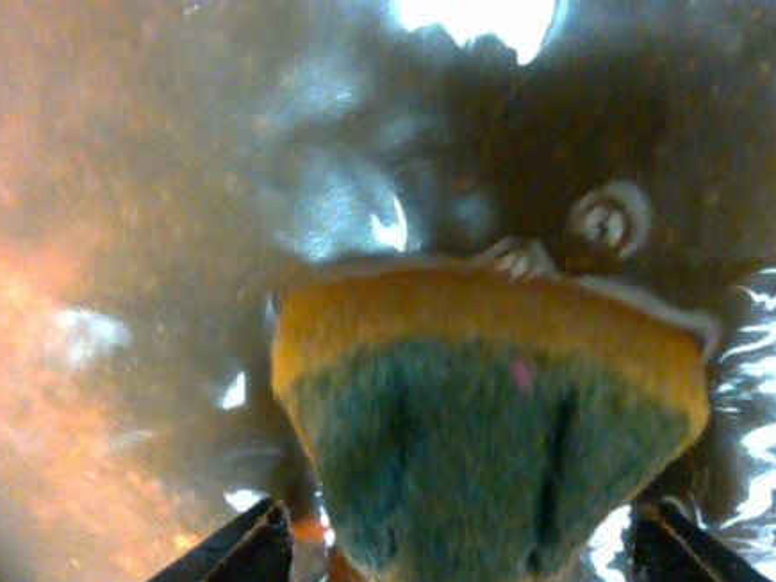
What horizontal-and-vertical displacement aligns the gripper with the sponge at (495, 411)? Answer in a sentence. Answer: Centering the claw on the sponge at (495, 411) means moving it 0.5 cm right and 3.0 cm up.
How far back from the lens is the sponge at (495, 411)? Answer in a sentence. Answer: The sponge at (495, 411) lies at roughly 7.2 cm from the camera.
